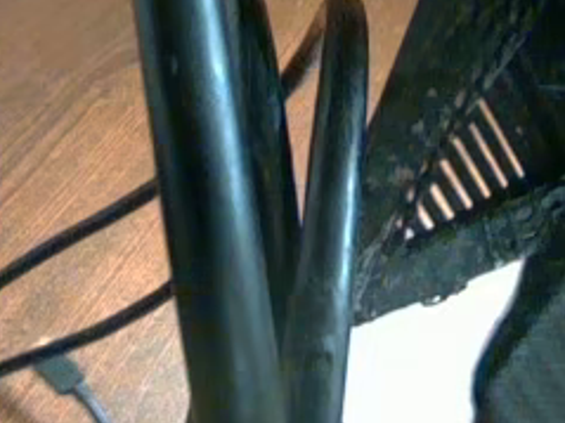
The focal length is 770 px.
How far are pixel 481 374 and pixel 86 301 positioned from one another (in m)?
0.358

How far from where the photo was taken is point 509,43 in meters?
0.138

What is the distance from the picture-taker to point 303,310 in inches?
3.28

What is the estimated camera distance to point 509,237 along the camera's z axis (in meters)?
0.143

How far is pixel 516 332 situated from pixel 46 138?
41.4cm

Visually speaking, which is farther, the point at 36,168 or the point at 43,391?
the point at 36,168

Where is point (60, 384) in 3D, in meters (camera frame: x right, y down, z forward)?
(-0.111, 0.086, 0.390)

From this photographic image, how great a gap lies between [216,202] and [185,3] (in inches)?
0.60

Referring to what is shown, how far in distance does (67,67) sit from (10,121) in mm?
58

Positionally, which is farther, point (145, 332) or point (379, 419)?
point (379, 419)

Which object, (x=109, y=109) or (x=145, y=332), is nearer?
(x=145, y=332)

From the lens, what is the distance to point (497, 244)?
14.2 cm

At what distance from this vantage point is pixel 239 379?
0.061 m

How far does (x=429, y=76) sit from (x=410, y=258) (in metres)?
0.032

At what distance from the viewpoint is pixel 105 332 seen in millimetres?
413

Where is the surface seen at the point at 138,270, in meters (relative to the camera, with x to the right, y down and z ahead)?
(-0.082, 0.033, 0.440)

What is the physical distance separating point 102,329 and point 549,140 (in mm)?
315

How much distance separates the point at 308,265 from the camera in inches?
3.41

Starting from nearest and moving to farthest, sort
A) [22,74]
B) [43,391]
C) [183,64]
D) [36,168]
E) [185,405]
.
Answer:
[183,64]
[43,391]
[185,405]
[36,168]
[22,74]

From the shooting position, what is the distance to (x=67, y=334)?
0.405 m

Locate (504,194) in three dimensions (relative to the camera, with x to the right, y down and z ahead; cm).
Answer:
(4.2, -0.3, 14.5)

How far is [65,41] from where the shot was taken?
1.648 feet

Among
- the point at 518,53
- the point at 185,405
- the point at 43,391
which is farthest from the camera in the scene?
the point at 185,405
